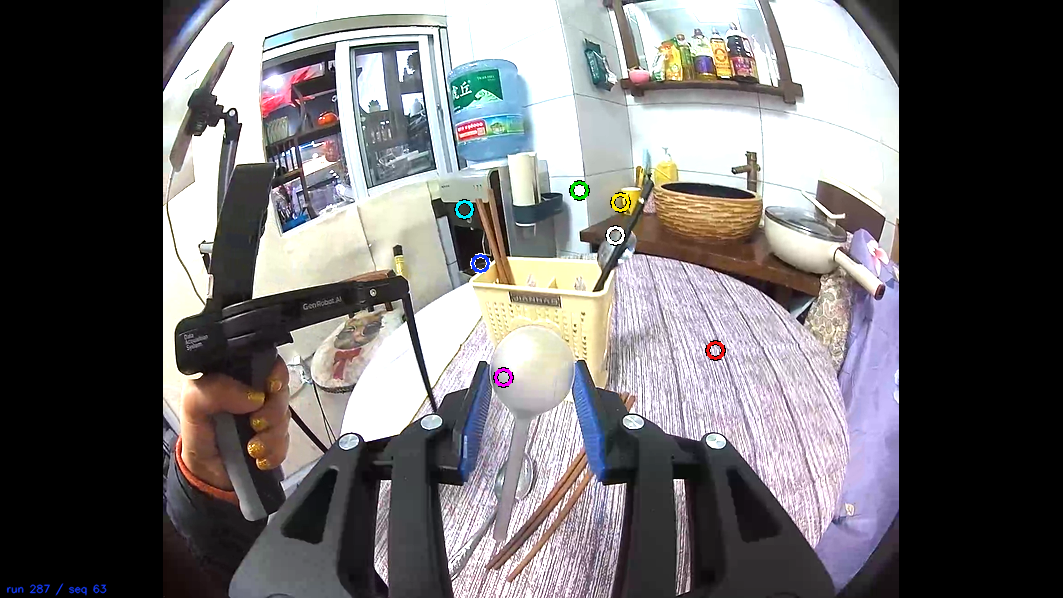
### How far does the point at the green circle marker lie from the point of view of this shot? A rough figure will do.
37 inches

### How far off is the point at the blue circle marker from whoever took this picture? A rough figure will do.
47 inches

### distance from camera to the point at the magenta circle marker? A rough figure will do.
4 inches

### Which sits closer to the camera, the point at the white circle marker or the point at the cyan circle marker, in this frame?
the point at the white circle marker

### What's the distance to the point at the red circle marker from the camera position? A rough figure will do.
14 inches

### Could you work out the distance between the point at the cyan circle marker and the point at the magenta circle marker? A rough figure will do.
37 inches

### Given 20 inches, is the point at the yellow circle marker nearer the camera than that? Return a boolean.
false

